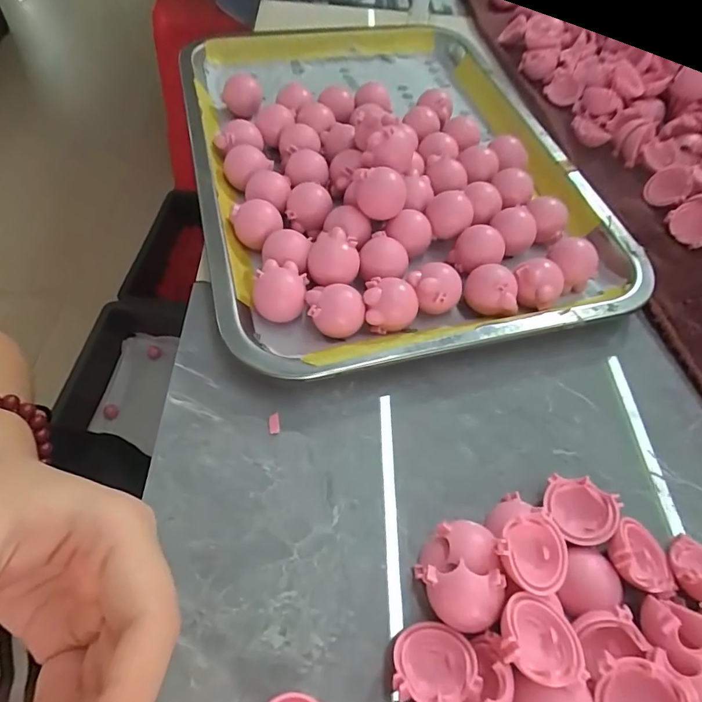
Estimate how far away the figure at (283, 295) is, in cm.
25.4
